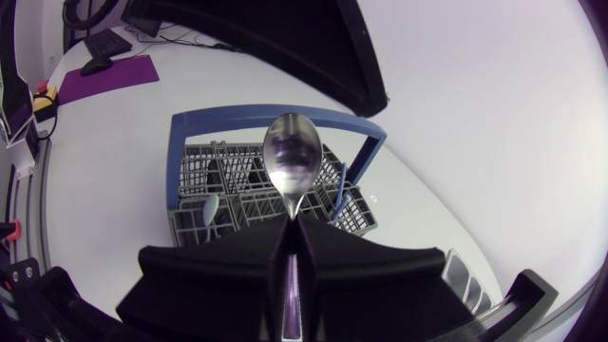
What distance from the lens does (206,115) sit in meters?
0.125

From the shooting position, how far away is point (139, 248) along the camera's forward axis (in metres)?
0.217

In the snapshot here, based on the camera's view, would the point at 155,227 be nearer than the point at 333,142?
Yes

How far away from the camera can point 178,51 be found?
0.687 meters

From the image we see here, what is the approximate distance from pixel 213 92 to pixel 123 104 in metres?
0.252

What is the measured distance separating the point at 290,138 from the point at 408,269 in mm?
72

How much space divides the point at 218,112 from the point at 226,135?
329 mm

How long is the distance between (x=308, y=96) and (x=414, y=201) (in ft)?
1.608

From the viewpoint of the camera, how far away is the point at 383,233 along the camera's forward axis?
1.300ft

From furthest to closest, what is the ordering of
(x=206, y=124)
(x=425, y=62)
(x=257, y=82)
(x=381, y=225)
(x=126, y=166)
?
(x=257, y=82) > (x=425, y=62) > (x=381, y=225) > (x=126, y=166) > (x=206, y=124)

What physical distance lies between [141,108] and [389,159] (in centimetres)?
69.8

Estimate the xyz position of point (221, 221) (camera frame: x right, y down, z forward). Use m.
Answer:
(-0.066, 0.055, 0.180)

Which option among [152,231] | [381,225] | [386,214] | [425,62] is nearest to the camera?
[152,231]

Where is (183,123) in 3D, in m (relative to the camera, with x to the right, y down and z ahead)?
(-0.068, -0.022, 0.118)

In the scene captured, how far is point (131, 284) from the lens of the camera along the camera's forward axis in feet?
0.582

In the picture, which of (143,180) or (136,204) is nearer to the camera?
(136,204)

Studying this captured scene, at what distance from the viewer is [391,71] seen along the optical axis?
60.0 cm

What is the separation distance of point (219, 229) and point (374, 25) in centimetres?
72.9

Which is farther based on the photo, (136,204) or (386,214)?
(386,214)

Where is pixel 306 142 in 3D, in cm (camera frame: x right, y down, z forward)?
(0.5, -0.8, 9.5)

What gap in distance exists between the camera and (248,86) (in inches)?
25.13

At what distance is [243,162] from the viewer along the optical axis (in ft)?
0.795

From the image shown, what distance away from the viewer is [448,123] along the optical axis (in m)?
0.517
